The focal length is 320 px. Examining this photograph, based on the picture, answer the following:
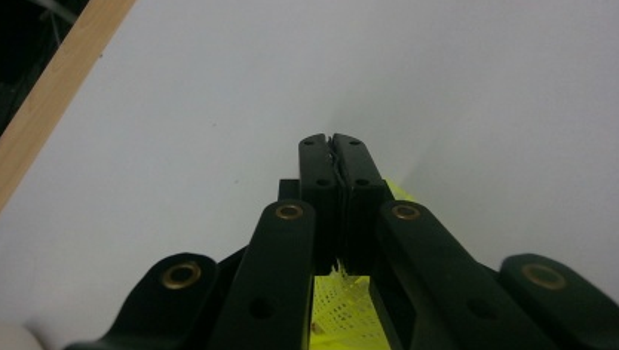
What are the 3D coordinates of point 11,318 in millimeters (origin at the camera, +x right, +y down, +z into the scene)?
(-192, 92, 205)

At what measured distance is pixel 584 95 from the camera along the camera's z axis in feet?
0.403

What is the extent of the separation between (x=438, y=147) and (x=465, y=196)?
0.023 meters

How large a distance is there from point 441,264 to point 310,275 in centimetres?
2.5

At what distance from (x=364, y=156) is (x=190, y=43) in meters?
0.160

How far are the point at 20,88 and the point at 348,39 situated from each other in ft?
6.077

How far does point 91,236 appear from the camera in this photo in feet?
0.647

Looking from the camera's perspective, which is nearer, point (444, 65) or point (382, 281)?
point (382, 281)

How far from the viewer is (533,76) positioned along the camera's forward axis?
0.130 m

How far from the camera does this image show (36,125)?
10.64 inches

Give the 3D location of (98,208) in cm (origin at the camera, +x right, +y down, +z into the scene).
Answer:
(-13.3, 2.1, 20.0)

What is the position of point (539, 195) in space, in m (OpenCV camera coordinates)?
(0.086, 0.008, 0.121)

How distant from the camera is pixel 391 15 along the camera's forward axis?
15.9 cm

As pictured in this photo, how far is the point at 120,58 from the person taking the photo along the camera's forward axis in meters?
0.227

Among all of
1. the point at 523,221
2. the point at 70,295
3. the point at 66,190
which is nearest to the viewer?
the point at 523,221

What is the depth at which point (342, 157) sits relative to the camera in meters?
0.102

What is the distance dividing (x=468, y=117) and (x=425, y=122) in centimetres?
1.7

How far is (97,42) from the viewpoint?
0.268 m

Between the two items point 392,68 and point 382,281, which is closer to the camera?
point 382,281

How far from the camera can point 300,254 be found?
0.064 metres

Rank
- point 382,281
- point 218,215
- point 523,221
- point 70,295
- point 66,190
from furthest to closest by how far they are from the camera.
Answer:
point 66,190
point 70,295
point 218,215
point 523,221
point 382,281

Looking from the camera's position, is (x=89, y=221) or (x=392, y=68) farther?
(x=89, y=221)

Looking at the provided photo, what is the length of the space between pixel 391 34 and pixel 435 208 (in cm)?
8.7
